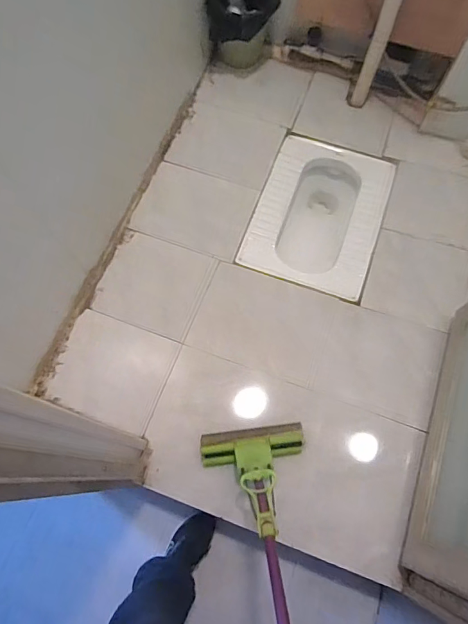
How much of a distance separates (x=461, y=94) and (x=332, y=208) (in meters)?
0.551

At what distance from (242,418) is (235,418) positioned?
22 mm

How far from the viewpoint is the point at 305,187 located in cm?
150.9

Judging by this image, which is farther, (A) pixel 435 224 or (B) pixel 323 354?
(A) pixel 435 224

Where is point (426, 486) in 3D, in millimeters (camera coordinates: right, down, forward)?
(479, 434, 1008)

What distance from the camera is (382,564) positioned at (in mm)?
1013

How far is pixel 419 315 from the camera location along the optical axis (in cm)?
127.1

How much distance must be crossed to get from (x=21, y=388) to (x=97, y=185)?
0.595 metres

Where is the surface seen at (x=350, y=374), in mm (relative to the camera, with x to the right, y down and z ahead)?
(341, 184, 1196)

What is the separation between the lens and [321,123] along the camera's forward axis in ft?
5.174

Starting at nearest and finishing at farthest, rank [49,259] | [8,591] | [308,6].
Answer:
[49,259] → [8,591] → [308,6]

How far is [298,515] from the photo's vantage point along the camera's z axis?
1.090 metres

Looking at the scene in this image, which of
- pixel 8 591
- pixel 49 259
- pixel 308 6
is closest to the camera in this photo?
pixel 49 259

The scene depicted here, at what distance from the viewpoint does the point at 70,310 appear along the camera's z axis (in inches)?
48.57

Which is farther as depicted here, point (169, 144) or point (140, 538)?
point (169, 144)

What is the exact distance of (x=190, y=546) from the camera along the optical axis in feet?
3.919

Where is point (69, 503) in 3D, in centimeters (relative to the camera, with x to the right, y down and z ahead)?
(-51.0, 59.5, 126.7)

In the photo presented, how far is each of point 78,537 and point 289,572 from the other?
2.131ft

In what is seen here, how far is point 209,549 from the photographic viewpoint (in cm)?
120.7

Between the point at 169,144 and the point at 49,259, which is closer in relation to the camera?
the point at 49,259

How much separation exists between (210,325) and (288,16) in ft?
4.043

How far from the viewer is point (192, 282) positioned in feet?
4.223

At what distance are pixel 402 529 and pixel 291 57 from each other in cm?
170.9
